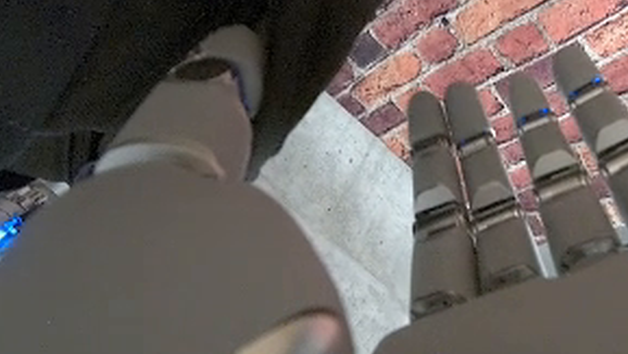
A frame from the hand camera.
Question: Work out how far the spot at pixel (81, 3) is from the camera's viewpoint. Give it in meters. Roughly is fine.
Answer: About 0.15 meters

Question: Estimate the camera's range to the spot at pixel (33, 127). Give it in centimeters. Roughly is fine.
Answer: About 18 centimeters

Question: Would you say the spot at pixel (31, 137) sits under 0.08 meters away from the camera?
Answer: No

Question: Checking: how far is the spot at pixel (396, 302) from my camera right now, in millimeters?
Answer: About 1212 millimeters

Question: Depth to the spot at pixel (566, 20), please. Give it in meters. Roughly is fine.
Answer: About 0.67 meters

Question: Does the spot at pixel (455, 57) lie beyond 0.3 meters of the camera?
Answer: Yes

